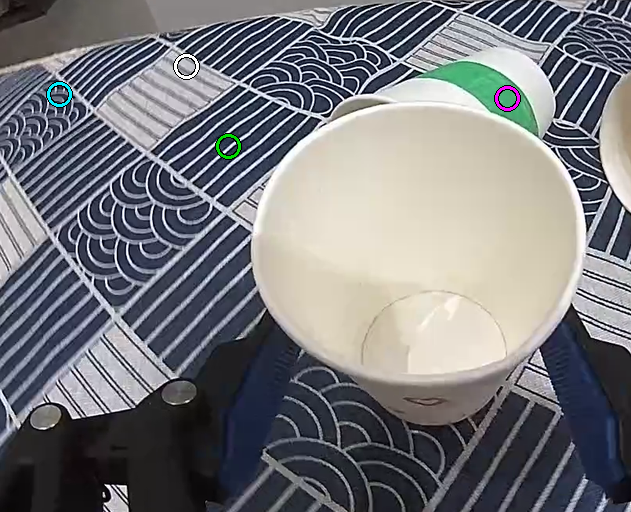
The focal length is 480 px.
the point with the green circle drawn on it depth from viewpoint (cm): 25
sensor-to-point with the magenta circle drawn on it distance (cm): 17
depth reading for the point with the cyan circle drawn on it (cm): 31
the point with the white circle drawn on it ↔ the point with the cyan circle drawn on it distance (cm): 11
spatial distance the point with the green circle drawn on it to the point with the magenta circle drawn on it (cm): 15
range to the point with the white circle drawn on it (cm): 30
